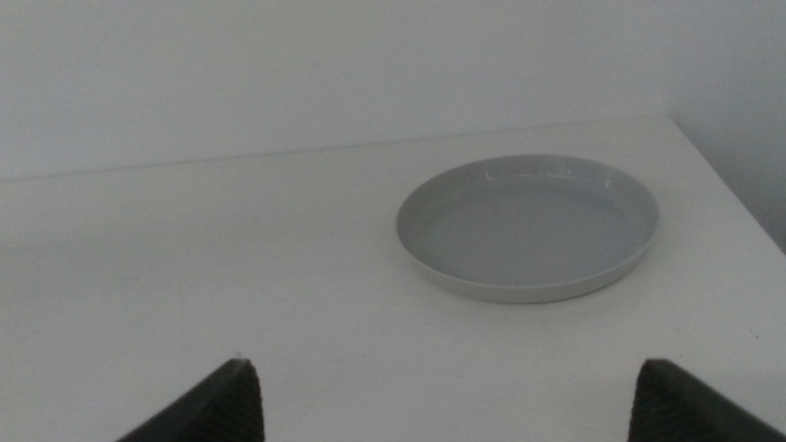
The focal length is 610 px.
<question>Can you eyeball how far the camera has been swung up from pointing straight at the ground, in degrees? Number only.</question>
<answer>59</answer>
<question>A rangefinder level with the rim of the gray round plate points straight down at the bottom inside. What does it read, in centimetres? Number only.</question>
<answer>1.7</answer>
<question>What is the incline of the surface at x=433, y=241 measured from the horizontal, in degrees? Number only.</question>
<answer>0</answer>
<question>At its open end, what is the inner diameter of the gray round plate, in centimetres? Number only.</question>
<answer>17.2</answer>
